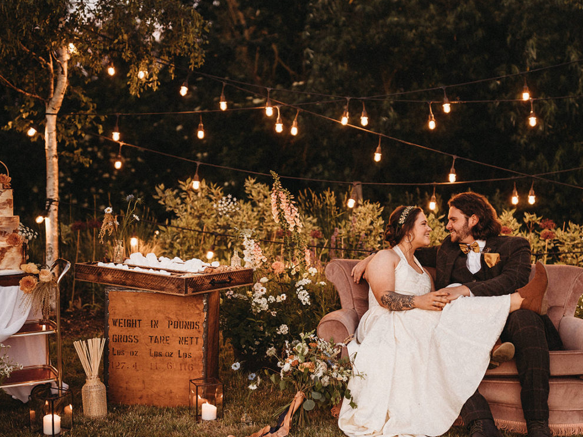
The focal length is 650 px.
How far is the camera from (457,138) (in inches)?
422

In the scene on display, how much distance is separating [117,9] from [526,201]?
266 inches

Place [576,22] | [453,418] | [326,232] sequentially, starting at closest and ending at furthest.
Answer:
[453,418] → [326,232] → [576,22]

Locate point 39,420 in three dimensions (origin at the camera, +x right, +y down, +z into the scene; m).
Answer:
(-1.40, 1.13, 3.66)

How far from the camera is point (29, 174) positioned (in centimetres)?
1269

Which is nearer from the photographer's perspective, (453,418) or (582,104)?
(453,418)

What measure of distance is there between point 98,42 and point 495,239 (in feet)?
13.2

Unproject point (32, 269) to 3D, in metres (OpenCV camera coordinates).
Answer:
(-1.52, 0.30, 3.88)

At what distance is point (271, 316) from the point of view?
484cm

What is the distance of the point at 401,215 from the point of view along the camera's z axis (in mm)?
4015

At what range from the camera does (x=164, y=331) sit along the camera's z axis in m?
4.09

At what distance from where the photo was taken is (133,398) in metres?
4.13

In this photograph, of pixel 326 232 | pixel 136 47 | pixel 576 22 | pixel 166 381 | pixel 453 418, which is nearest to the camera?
pixel 453 418

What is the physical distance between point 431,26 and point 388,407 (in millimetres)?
7717

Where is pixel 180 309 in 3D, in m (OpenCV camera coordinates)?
(-0.69, 0.57, 4.09)

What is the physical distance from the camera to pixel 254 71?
12.9m

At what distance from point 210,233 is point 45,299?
6.82ft

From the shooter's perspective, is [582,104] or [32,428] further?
[582,104]

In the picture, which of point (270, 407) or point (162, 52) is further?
point (162, 52)

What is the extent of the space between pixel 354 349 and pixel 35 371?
1.98 meters

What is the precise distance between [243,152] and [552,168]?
19.1 ft

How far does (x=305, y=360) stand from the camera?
377 centimetres

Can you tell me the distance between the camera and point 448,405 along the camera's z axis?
3.50 metres
